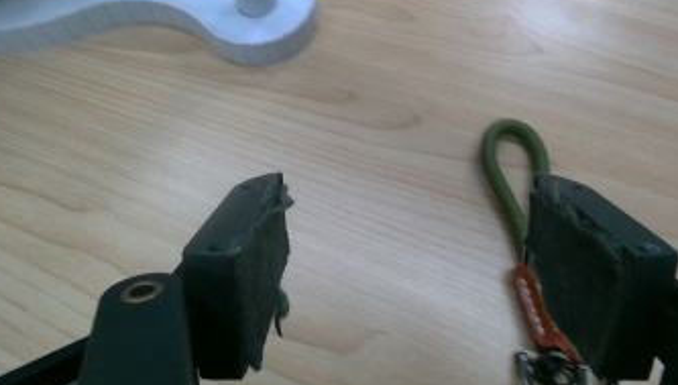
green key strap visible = True.
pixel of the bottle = No bottle in view.
